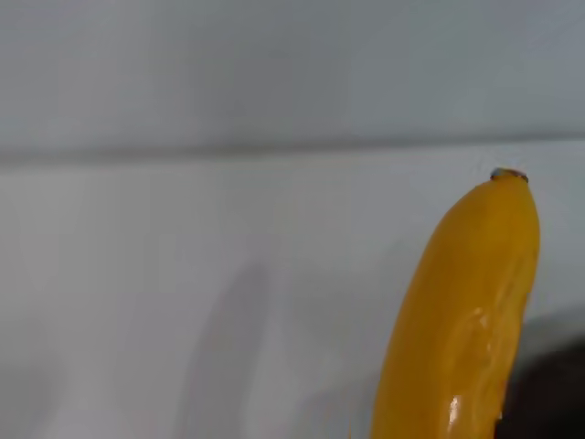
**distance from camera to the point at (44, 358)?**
I'd estimate 29.2cm.

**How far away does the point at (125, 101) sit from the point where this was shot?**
I'd estimate 35.9cm.

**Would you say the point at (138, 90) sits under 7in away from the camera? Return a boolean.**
false

